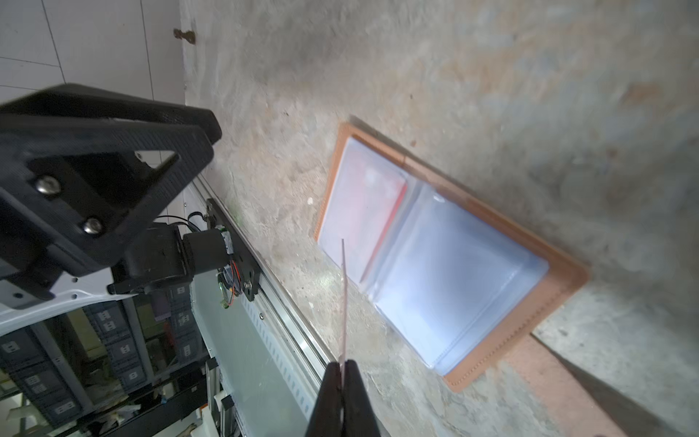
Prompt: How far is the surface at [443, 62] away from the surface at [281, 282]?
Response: 27.4 centimetres

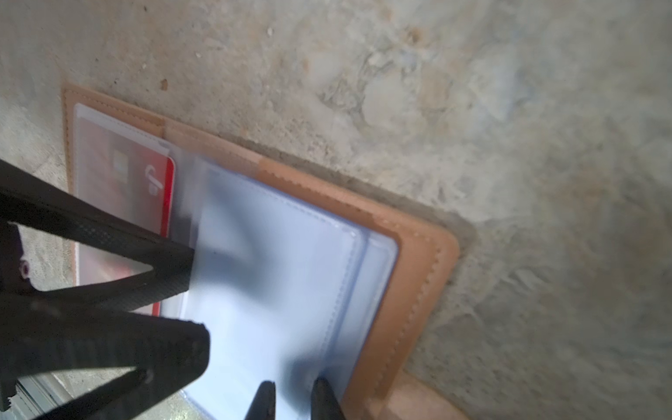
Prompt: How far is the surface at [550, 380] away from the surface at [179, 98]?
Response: 13.3 centimetres

